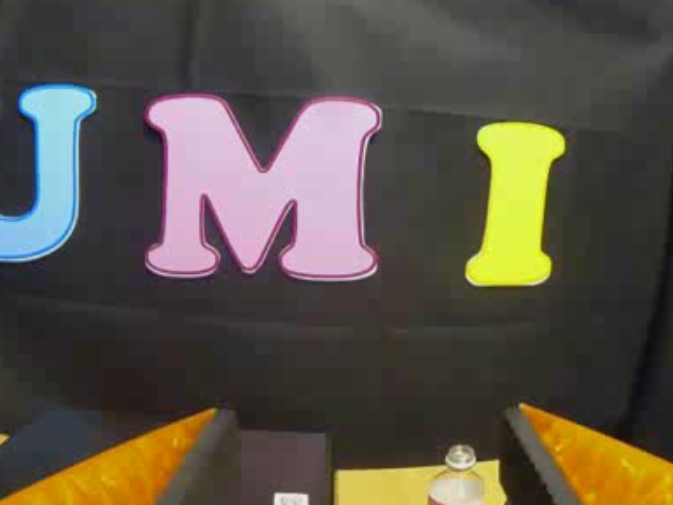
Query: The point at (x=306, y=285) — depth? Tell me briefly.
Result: 0.895 meters, roughly.
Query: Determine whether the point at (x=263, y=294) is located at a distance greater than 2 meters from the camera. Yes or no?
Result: no
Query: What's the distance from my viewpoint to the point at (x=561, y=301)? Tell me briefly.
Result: About 0.955 meters from the camera.
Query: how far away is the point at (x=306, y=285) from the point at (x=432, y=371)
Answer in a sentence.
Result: I'd say 0.272 meters.
